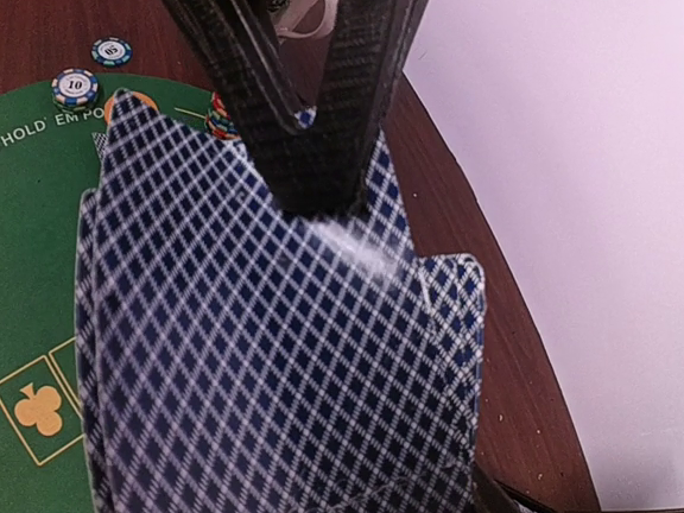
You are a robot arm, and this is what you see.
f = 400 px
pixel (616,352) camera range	445 millimeters.
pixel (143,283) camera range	47 millimeters.
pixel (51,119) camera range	251 millimeters.
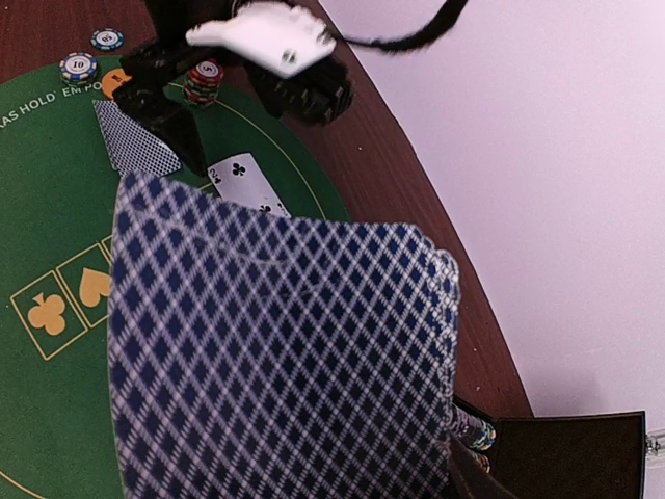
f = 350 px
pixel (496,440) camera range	377 millimeters.
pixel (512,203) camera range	498 millimeters.
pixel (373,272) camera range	70 millimeters.
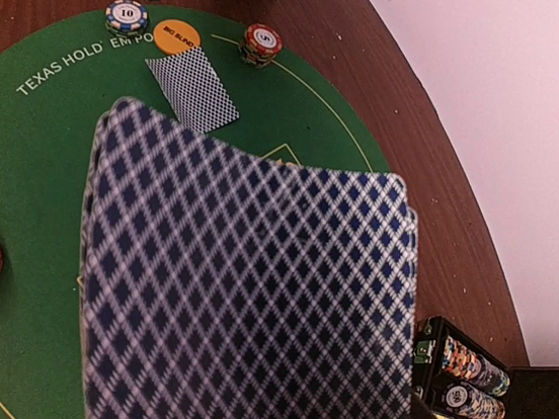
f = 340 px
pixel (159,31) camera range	288 millimeters.
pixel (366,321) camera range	62 millimeters.
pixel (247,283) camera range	56 millimeters.
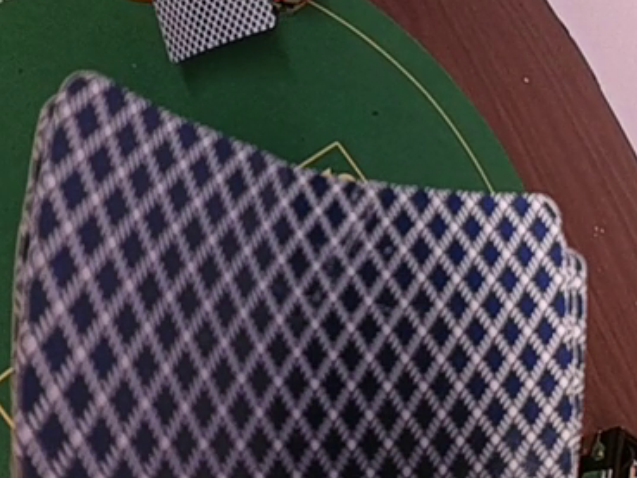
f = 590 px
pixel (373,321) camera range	62 millimeters.
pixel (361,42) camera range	374 millimeters.
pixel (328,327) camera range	60 millimeters.
